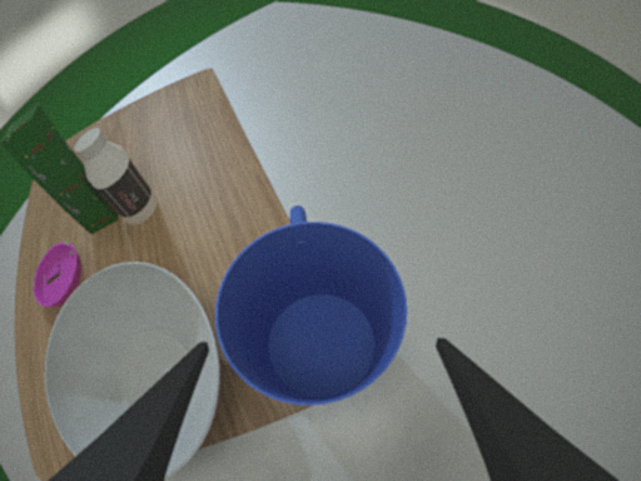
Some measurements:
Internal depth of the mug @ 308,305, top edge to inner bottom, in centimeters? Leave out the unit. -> 10.1
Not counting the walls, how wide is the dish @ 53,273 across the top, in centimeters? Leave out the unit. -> 7.6
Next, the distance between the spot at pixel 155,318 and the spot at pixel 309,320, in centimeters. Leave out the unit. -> 13.4
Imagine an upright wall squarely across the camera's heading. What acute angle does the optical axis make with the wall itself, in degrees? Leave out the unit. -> 29
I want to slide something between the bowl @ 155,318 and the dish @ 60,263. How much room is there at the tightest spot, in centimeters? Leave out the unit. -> 7.1
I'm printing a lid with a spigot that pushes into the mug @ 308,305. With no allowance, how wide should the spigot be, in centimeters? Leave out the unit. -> 8.6
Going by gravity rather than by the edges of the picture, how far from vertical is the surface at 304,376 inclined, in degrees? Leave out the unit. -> 90
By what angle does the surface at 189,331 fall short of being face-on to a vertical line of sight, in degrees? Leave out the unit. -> 45
